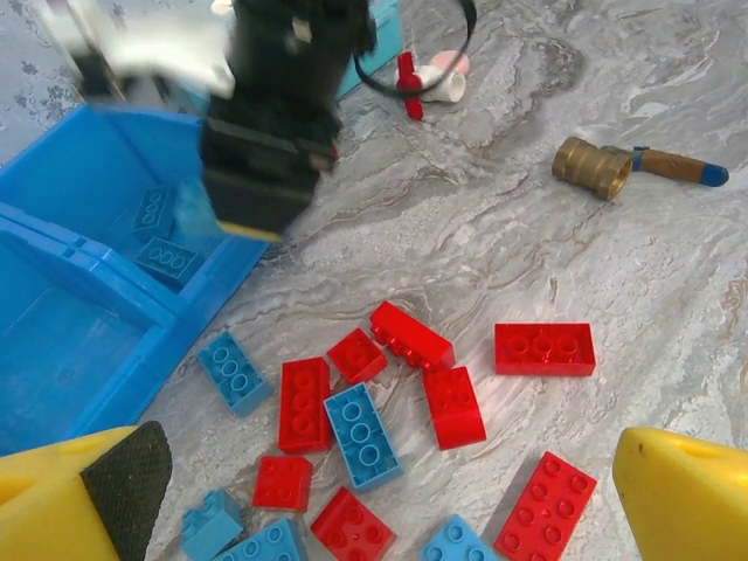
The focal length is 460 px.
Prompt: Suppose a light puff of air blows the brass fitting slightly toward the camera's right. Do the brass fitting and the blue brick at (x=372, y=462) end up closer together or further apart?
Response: further apart

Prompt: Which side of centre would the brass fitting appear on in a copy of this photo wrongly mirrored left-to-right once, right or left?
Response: left

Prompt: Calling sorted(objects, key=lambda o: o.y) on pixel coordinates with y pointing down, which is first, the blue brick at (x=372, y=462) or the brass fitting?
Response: the brass fitting

